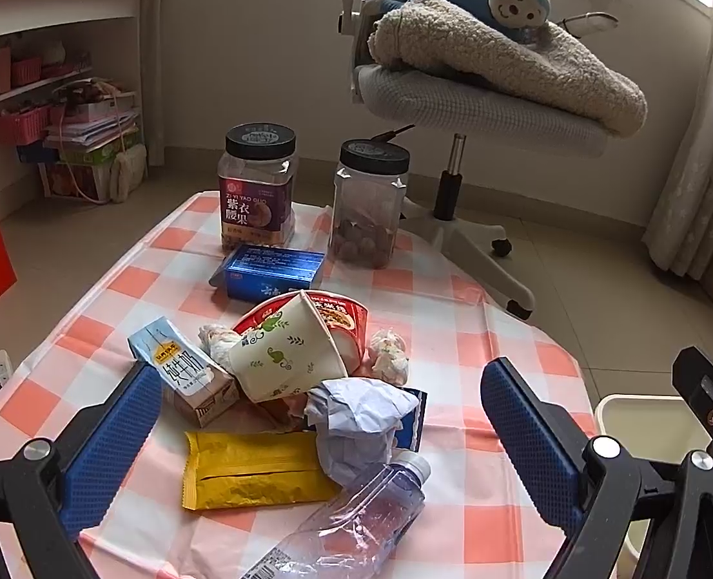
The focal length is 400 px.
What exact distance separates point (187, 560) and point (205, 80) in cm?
142.9

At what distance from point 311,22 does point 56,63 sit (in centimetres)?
89.2

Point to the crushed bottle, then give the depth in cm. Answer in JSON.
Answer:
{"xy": [340, 535], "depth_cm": 25.1}

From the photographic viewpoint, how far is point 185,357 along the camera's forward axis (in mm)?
344

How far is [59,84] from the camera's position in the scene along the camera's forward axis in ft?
3.140

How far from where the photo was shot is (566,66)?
1.737 feet

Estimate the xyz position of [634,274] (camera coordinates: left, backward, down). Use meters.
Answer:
(-1.032, -1.207, -0.030)

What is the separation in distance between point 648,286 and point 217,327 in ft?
4.708

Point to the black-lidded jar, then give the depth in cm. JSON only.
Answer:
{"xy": [258, 190], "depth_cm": 48.6}

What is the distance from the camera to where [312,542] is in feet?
0.828

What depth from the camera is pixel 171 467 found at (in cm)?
28.6

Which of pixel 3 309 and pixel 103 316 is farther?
pixel 3 309

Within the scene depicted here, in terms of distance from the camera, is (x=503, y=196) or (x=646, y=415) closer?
(x=646, y=415)

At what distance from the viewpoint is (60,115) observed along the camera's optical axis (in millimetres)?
914

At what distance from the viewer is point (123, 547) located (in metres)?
0.216

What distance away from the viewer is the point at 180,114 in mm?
1286

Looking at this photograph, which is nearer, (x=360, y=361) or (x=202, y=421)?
(x=202, y=421)

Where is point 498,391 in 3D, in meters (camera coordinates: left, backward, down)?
(-0.040, -0.104, 0.029)

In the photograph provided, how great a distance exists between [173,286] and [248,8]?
1111mm
